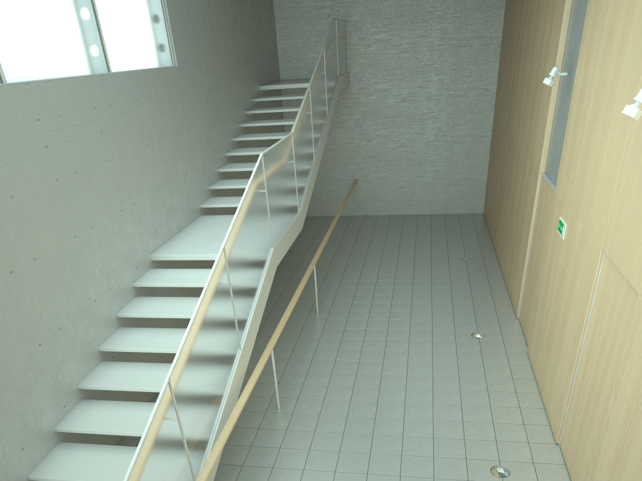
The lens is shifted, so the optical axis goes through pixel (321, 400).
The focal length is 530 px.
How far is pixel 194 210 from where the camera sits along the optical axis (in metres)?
7.69

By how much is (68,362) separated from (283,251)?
289 centimetres

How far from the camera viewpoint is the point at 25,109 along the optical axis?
437 centimetres

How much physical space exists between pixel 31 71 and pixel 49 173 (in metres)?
0.80

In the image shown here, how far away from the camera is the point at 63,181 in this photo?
16.0ft

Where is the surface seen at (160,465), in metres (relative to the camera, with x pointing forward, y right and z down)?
(3.66, -1.10, 0.45)

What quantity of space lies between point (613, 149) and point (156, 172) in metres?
5.01

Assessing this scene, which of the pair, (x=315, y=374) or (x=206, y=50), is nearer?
(x=315, y=374)

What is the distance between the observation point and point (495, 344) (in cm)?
733

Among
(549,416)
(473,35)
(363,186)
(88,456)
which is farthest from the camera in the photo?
(363,186)

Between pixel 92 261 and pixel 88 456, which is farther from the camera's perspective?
pixel 92 261

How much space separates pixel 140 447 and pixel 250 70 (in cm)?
915

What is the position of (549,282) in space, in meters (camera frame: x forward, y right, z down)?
(6.04, 2.59, -1.34)

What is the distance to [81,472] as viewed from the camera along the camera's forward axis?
4.57 m

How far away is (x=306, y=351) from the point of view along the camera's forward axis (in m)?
7.51

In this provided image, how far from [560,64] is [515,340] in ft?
10.8

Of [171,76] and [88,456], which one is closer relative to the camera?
[88,456]

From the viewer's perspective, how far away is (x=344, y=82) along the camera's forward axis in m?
11.0

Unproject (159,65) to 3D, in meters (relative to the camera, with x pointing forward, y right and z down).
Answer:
(6.59, -2.00, -4.14)

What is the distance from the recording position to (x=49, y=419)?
482 centimetres

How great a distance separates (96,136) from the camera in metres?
5.33

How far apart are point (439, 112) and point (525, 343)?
7.13 meters

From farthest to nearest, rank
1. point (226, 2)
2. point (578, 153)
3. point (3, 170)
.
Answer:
point (226, 2), point (578, 153), point (3, 170)
